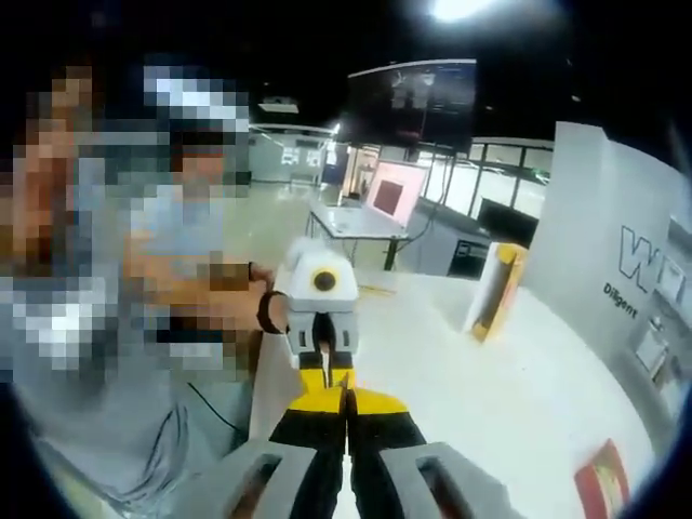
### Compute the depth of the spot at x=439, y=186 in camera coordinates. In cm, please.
419.0 cm

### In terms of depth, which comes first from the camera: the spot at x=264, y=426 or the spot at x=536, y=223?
The spot at x=264, y=426

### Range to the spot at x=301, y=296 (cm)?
24.0 cm

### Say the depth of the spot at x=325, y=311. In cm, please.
25.6 cm

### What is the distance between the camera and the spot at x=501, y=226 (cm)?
282.1 cm

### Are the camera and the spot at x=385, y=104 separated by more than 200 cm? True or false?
False

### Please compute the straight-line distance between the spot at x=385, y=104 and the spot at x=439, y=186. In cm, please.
417.0 cm

